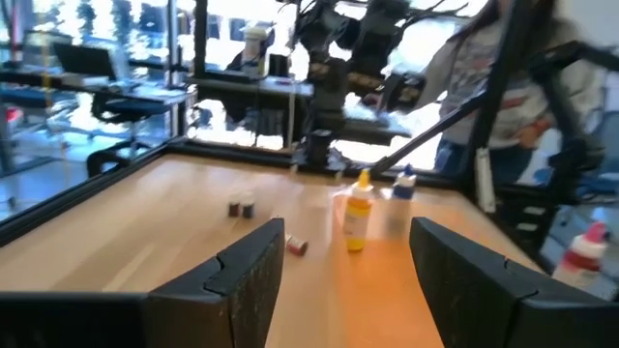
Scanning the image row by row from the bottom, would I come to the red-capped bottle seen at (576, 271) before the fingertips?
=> Yes
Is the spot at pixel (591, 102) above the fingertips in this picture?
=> Yes
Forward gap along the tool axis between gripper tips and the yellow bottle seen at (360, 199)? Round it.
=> 11 inches
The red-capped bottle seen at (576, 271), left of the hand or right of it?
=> Right
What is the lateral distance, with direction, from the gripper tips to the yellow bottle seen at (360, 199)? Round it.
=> Right: 2 inches
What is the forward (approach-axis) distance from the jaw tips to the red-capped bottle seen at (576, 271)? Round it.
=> 8 inches
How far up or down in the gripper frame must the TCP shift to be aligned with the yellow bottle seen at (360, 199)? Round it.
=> Down: 5 inches
